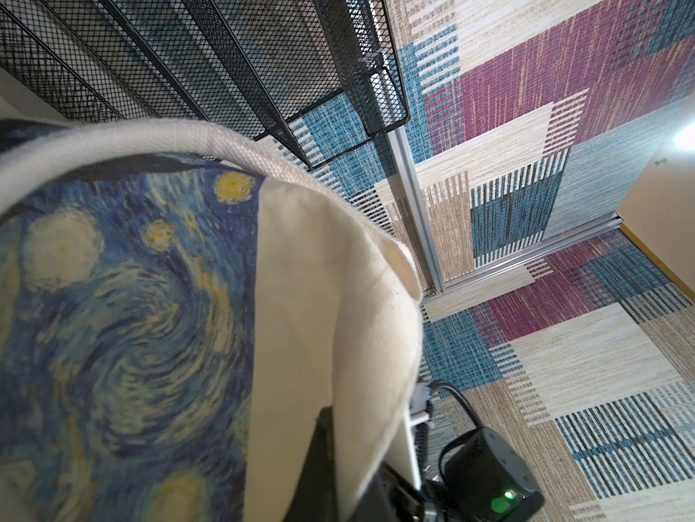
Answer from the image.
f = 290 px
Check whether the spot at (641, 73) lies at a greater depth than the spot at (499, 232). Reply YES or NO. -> NO
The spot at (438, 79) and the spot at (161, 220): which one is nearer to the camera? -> The spot at (161, 220) sits closer.
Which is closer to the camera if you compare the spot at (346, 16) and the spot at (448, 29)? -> Pretty sure it's the spot at (346, 16).
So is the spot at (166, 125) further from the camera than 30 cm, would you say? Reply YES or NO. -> NO
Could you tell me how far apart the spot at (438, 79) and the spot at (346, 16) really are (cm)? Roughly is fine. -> 20 cm or so.
